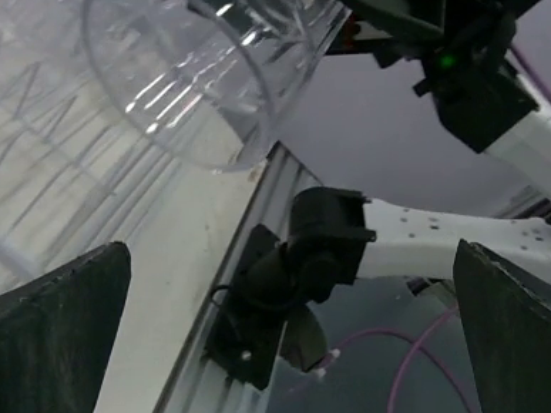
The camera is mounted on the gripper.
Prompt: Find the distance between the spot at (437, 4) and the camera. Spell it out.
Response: twenty-five centimetres

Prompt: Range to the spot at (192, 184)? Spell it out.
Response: sixty-two centimetres

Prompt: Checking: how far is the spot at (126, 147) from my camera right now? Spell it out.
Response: fifty-eight centimetres

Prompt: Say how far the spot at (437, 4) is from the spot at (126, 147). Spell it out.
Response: forty centimetres

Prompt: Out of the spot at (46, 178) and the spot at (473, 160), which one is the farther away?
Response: the spot at (473, 160)

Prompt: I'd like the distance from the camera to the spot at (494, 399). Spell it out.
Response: eleven centimetres

